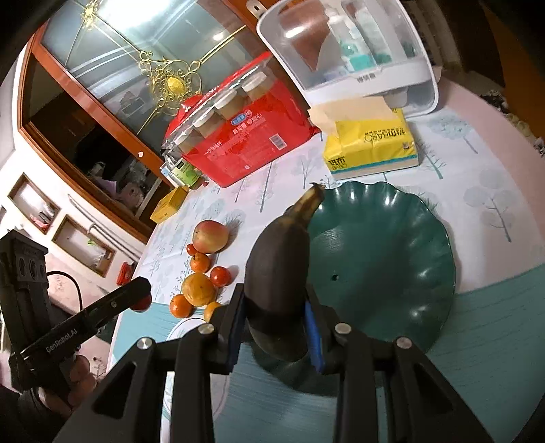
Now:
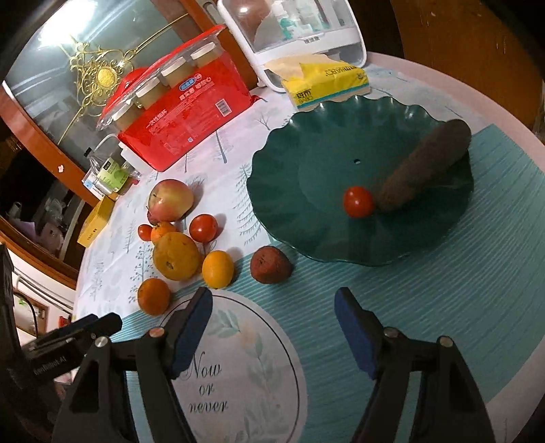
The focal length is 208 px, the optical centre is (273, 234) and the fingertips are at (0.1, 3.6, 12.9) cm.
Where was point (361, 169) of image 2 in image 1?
[335, 289]
